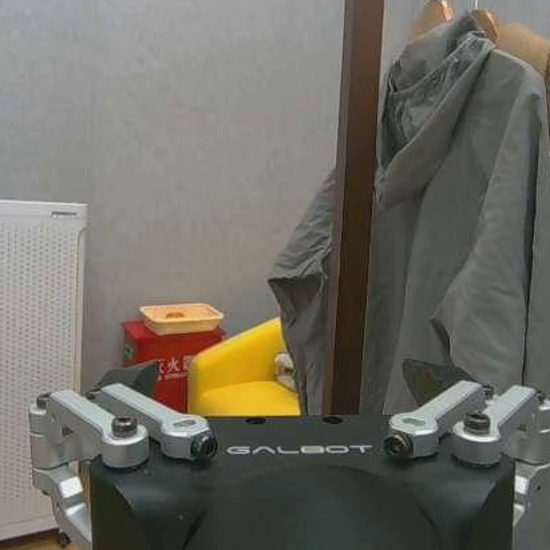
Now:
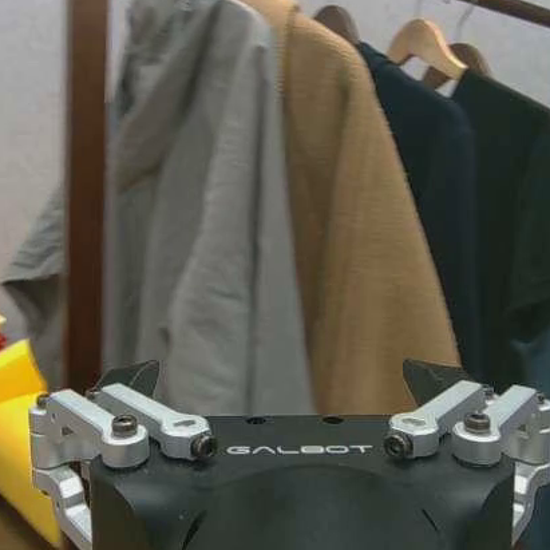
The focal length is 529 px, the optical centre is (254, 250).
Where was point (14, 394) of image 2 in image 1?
[231, 380]
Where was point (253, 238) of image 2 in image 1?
[527, 248]
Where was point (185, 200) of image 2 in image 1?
[450, 216]
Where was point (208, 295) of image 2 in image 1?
[489, 291]
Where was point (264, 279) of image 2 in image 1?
[537, 281]
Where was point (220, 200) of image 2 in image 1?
[498, 217]
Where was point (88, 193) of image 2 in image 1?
[357, 209]
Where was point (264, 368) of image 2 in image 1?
[537, 352]
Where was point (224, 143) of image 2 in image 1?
[500, 172]
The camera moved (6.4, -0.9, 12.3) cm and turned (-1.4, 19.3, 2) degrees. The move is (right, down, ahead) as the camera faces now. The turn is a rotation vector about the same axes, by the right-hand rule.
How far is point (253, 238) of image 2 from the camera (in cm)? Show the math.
In image 1: (527, 248)
Lens distortion: small
Corrected for the turn = (527, 248) rotated by (1.4, -19.3, -2) degrees = (328, 230)
Shift in x = 328 - 253 = 75 px
Pixels from centre = 328 - 254 = 74 px
Depth = (focal length × move right - pixels from centre × move ahead) / shift = (529 × 6.4 - 74 × 12.3) / 75 = (3385.6 - 910.2) / 75 = 2475.4 / 75 = 33.0 cm
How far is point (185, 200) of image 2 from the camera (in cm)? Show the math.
In image 1: (450, 216)
Lens distortion: small
Corrected for the turn = (450, 216) rotated by (1.4, -19.3, -2) degrees = (262, 202)
Shift in x = 262 - 185 = 77 px
Pixels from centre = 262 - 254 = 8 px
Depth = (focal length × move right - pixels from centre × move ahead) / shift = (529 × 6.4 - 8 × 12.3) / 77 = (3385.6 - 98.4) / 77 = 3287.2 / 77 = 42.7 cm
